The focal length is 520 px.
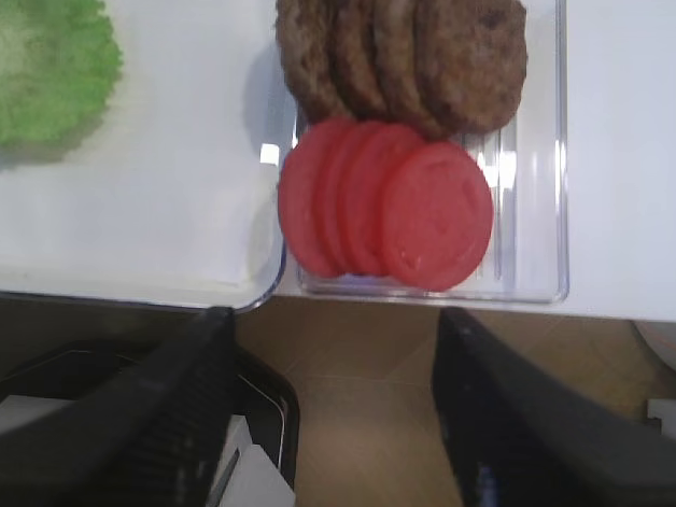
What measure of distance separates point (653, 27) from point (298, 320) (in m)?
0.864

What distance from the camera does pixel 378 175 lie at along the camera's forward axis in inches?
9.94

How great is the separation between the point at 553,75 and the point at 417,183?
124mm

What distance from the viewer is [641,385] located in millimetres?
1115

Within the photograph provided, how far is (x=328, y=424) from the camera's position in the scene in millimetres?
1082

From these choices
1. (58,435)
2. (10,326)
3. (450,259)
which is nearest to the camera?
(58,435)

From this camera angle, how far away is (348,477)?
1.080 meters

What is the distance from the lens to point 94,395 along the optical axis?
0.263 feet

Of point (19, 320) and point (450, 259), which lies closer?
point (450, 259)

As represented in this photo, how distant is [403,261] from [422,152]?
0.181 ft

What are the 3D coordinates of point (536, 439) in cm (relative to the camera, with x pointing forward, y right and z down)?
(6.8, 2.5, 2.4)

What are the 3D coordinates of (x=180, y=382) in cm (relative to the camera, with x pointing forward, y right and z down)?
(8.4, -2.5, 2.0)

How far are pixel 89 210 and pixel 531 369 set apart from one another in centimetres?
26.8

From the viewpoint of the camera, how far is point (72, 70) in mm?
283

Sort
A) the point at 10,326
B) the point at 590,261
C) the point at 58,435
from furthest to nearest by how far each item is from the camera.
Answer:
the point at 10,326 → the point at 590,261 → the point at 58,435

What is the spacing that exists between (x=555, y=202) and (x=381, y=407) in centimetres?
86.3

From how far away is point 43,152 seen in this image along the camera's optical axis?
0.965 ft

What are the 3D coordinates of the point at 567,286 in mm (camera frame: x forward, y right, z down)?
(253, 110, 16)

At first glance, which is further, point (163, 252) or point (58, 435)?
point (163, 252)

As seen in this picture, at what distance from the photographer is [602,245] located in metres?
0.311

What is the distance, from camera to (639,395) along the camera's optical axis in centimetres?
111.5

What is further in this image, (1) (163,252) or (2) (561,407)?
(1) (163,252)

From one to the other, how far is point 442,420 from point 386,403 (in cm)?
101.7
